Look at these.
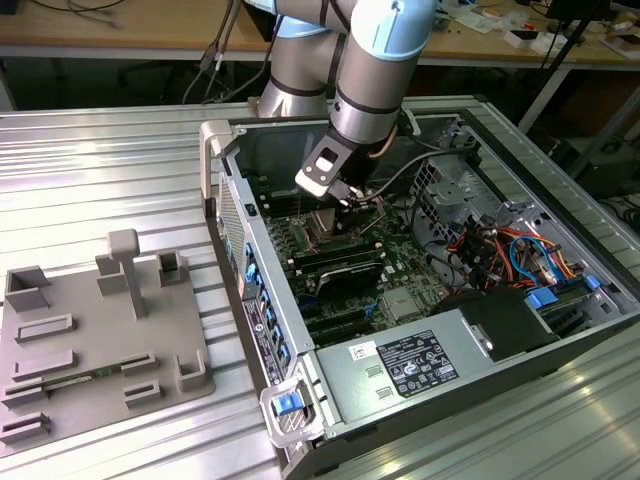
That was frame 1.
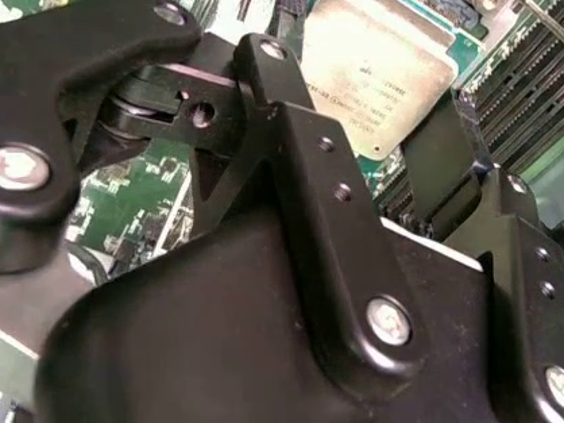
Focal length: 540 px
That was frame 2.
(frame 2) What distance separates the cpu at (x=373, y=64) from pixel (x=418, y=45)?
1.3cm

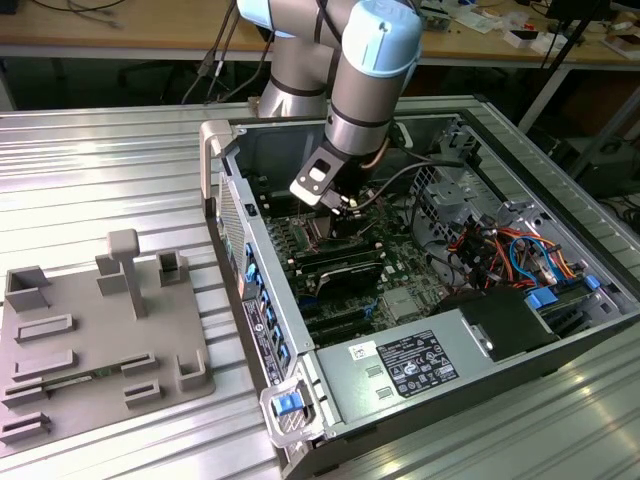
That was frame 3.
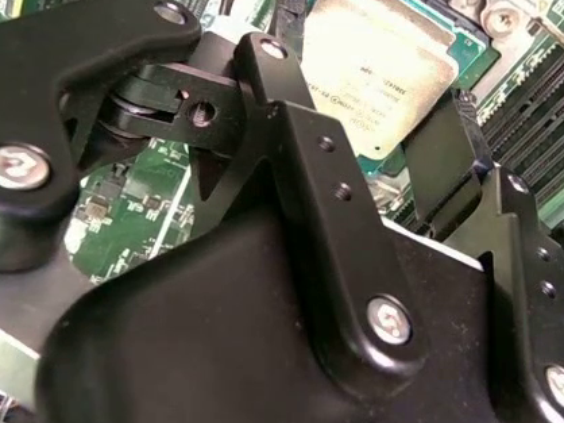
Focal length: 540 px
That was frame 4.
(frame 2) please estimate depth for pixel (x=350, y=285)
6.8cm

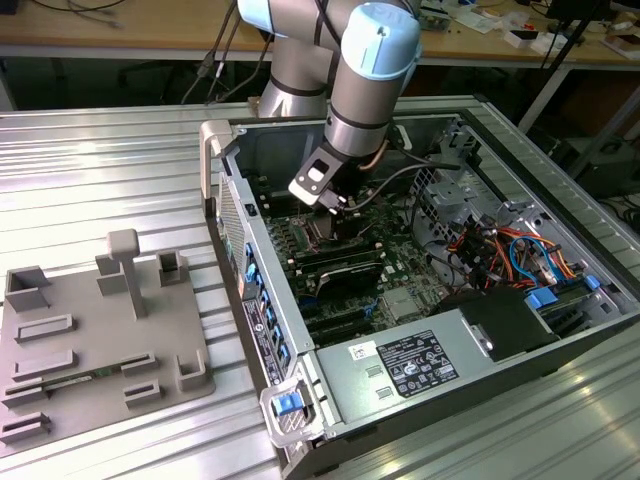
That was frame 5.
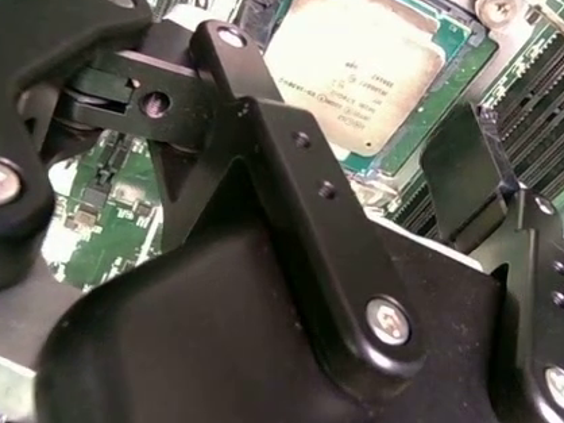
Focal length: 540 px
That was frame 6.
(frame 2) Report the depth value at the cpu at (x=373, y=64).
14.1cm

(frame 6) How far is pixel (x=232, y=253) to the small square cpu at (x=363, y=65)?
8.2cm

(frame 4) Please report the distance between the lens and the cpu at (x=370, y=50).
13.8cm

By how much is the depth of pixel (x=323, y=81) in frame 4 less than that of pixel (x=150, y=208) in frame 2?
7.6cm

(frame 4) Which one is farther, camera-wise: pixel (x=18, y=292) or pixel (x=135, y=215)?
pixel (x=135, y=215)

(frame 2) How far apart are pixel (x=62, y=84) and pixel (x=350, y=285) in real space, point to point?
4.9cm

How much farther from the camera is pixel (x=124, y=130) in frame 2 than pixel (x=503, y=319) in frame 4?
2.5cm

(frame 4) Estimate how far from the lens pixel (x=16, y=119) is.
6.9cm

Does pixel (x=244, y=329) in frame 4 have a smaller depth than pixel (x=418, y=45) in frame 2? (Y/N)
Y

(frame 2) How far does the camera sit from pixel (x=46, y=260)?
6.9cm

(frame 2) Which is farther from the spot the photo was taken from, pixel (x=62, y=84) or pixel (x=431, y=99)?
pixel (x=431, y=99)

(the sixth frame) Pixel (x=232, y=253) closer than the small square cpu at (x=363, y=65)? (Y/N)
Y

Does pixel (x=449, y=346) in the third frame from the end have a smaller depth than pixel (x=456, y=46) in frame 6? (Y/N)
Y

